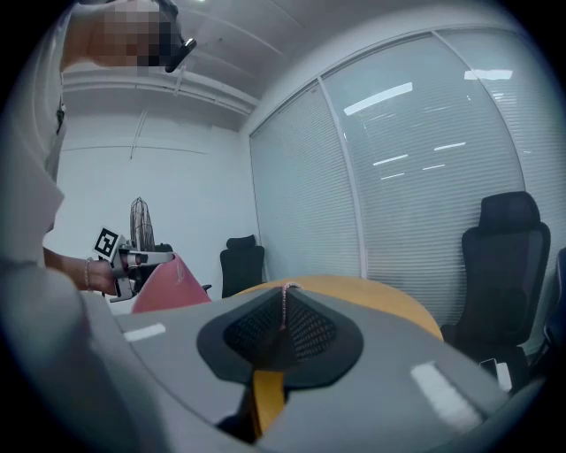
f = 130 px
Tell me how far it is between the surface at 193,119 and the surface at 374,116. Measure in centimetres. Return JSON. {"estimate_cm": 204.5}
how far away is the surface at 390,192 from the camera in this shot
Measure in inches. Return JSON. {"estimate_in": 24.9}
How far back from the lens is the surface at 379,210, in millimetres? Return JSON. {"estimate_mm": 685}
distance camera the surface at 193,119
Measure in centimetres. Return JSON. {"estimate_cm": 129.9}
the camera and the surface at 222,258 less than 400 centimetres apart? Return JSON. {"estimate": true}
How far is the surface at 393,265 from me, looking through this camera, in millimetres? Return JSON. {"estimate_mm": 637}
